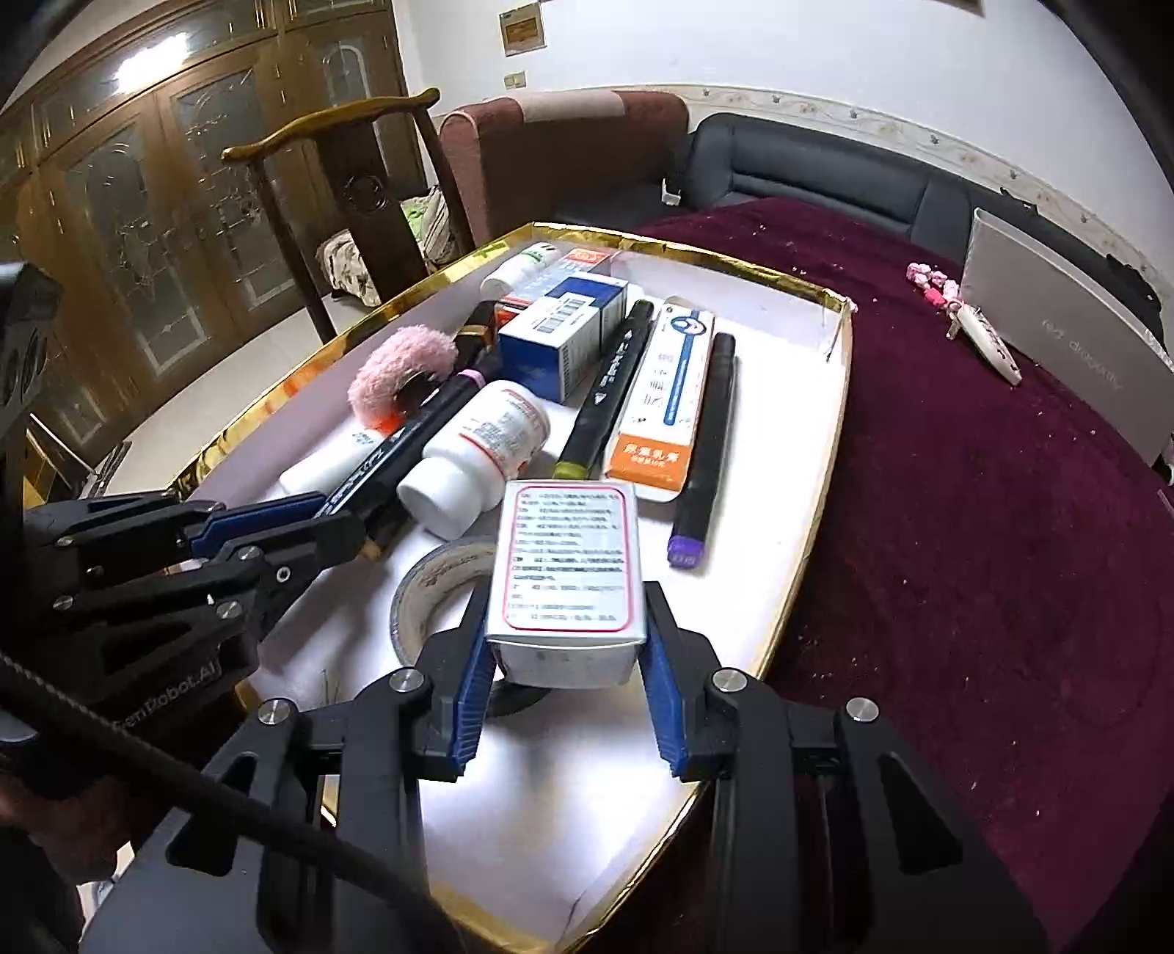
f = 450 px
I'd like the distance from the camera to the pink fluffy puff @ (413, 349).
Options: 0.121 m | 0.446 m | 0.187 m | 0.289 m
0.187 m

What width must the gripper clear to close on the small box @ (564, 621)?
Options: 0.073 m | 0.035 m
0.035 m

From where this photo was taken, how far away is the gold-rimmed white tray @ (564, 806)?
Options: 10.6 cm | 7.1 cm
10.6 cm

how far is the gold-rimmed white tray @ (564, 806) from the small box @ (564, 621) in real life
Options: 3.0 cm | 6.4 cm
6.4 cm

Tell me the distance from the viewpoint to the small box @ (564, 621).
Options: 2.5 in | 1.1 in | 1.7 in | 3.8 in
3.8 in

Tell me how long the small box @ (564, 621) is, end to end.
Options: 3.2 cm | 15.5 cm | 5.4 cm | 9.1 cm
5.4 cm

